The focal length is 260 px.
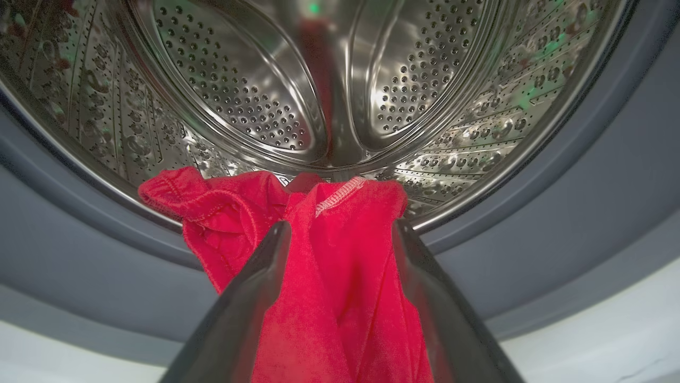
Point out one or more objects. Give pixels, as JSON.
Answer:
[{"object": "clothes", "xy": [340, 308]}, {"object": "grey rubber ring", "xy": [79, 250]}]

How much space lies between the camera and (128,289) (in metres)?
0.150
